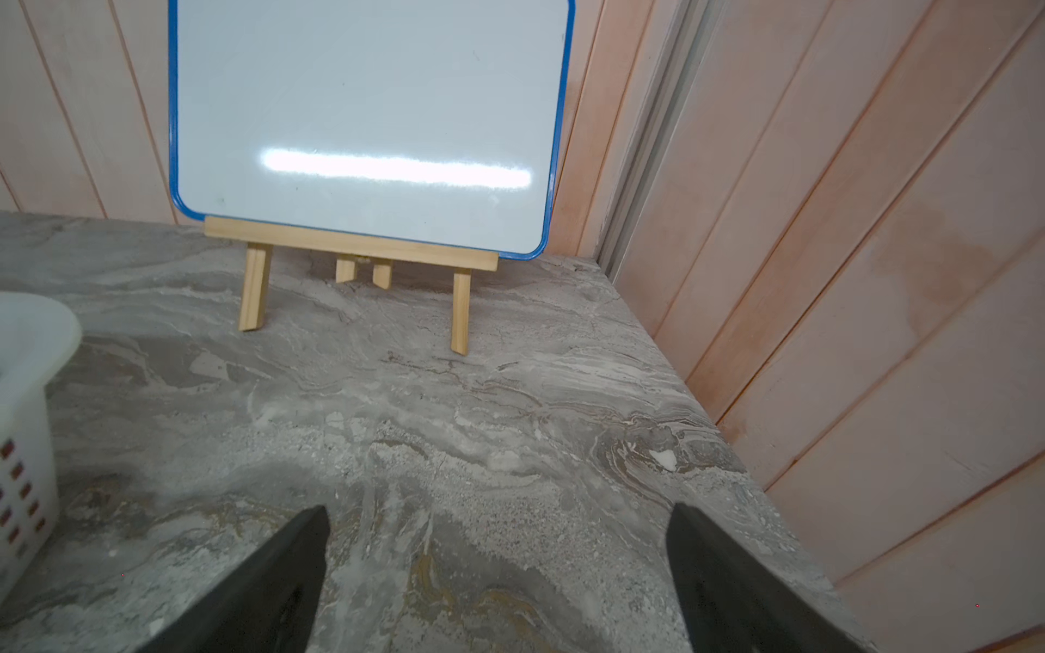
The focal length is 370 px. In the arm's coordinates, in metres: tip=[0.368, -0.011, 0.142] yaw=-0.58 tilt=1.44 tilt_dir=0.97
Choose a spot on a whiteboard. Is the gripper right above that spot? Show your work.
Whiteboard: pixel (368, 102)
Going straight down, the gripper lands: below the image
Gap right in the image ≈ -0.119 m
Gap up in the image ≈ 0.273 m
Image right, in the arm's axes = (cos(yaw), sin(yaw)) = (cos(-0.58), sin(-0.58)) = (0.836, -0.548)
Image up, in the arm's axes = (-sin(yaw), cos(yaw)) = (0.548, 0.836)
Move = gap right × image right + gap up × image up = -0.119 × (0.836, -0.548) + 0.273 × (0.548, 0.836) = (0.050, 0.293) m
New position = tip + move = (0.368, -0.011) + (0.050, 0.293) = (0.418, 0.282) m
Distance to move = √(0.050² + 0.293²) = 0.297 m
Lined up (within 0.02 m)? 0.297 ≥ 0.02, so no
